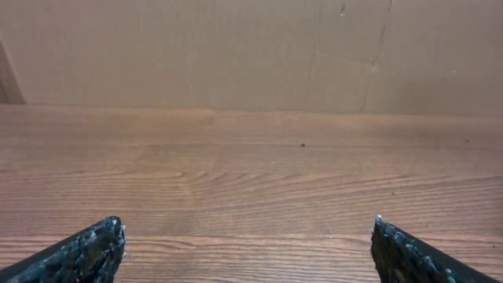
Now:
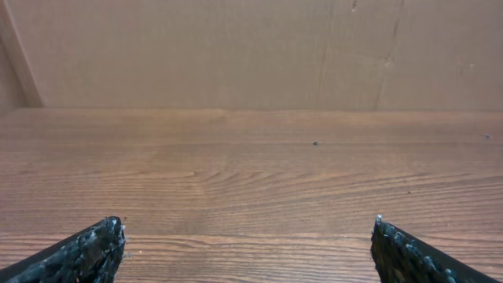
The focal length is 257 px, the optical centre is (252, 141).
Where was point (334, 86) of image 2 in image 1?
[322, 89]
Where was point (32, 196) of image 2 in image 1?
[11, 197]
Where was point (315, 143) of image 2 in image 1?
[303, 144]
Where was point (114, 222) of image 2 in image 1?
on the gripper
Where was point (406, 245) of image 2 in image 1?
on the gripper
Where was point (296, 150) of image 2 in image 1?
[284, 151]
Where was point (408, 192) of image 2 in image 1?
[392, 194]
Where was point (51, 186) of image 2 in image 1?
[31, 186]
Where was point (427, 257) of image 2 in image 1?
on the gripper
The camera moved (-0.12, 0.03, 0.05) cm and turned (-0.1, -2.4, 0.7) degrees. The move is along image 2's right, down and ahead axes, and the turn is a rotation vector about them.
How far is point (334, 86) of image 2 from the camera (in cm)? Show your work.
In image 1: (322, 89)
Lens distortion: small
With the camera's turn undone = (322, 89) rotated by (0.1, 2.4, -0.7) degrees = (333, 87)
Shift in x = 333 - 334 = -1 px, too small to triangulate
Estimated depth ≈ 60.3 cm
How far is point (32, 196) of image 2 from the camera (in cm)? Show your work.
In image 1: (11, 197)
Lens distortion: small
With the camera's turn undone = (11, 197) rotated by (0.1, 2.4, -0.7) degrees = (31, 197)
Shift in x = 31 - 32 = -1 px, too small to triangulate
Estimated depth ≈ 35.1 cm
